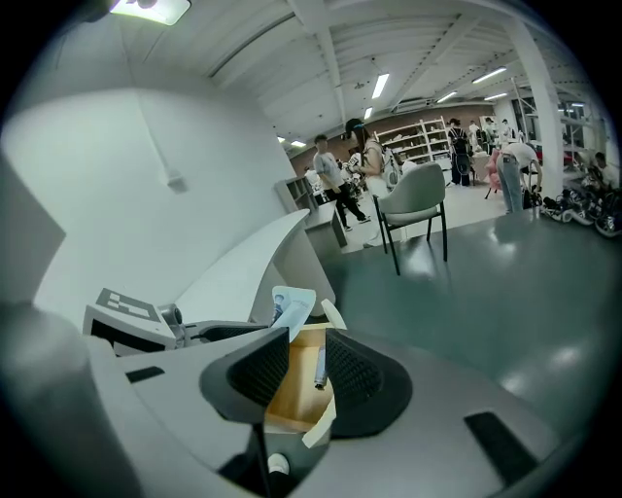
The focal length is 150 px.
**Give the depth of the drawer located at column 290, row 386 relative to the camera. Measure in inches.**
Roughly 12.4 in from the viewpoint.

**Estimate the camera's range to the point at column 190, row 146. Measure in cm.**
Approximately 71.0 cm.

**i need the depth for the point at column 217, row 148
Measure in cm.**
91.6 cm from the camera.

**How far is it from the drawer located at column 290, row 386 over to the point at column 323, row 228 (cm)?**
151.0 cm

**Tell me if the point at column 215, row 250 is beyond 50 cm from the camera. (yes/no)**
yes

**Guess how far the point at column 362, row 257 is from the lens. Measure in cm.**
Somewhere near 150.1 cm.

